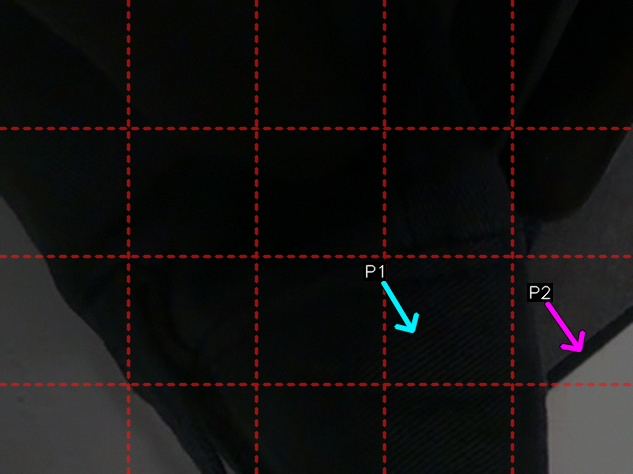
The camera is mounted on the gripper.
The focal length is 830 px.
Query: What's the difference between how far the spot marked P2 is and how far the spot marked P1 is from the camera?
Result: around 0.08 m
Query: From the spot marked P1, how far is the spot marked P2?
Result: around 0.10 m
